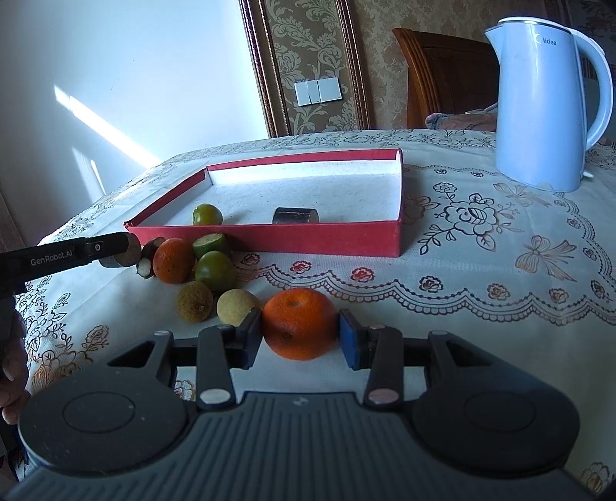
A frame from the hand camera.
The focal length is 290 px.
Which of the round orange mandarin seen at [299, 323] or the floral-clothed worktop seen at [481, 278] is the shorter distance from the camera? That's the round orange mandarin.
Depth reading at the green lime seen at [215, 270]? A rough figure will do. The depth is 218 mm.
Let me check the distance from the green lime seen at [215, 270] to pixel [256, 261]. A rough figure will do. Looks like 49 mm.
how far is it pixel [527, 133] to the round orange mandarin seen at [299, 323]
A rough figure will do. It comes to 375 mm.
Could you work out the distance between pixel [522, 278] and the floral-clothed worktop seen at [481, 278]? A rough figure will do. Looks like 36 mm.
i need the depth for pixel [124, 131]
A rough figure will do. 864 mm or so.
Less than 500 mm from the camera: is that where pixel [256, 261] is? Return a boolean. true
